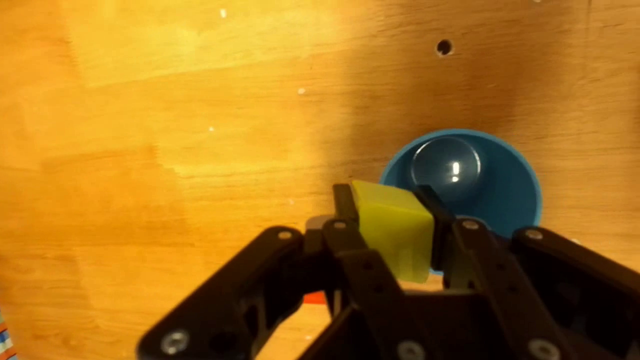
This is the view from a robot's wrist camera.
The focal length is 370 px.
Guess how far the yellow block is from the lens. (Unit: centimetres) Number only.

14.0

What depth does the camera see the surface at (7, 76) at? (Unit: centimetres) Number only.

36.3

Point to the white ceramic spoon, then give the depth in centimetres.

can't see any white ceramic spoon

